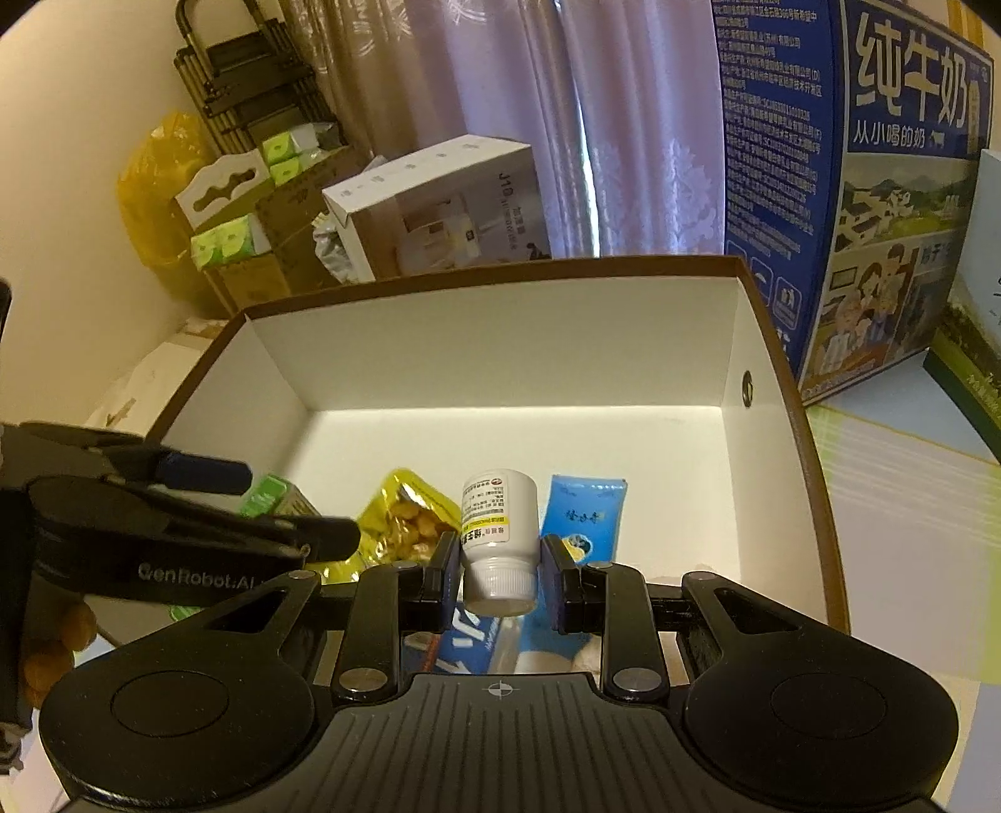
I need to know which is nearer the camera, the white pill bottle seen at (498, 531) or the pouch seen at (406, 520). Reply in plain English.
Between the white pill bottle seen at (498, 531) and the pouch seen at (406, 520), the one closer to the camera is the white pill bottle.
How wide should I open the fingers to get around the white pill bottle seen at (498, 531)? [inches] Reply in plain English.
The breadth of the white pill bottle seen at (498, 531) is about 0.9 inches.
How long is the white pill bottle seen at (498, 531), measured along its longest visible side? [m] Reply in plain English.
The physical length of the white pill bottle seen at (498, 531) comes to roughly 0.046 metres.
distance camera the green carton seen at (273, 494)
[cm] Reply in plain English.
The camera sees the green carton seen at (273, 494) at a depth of 25.5 centimetres.
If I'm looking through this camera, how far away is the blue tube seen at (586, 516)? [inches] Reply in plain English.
From where the picture was taken, the blue tube seen at (586, 516) is about 10.4 inches away.
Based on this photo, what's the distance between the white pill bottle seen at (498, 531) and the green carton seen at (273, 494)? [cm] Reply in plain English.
Measured in 3D, the distance from the white pill bottle seen at (498, 531) to the green carton seen at (273, 494) is 18.3 centimetres.
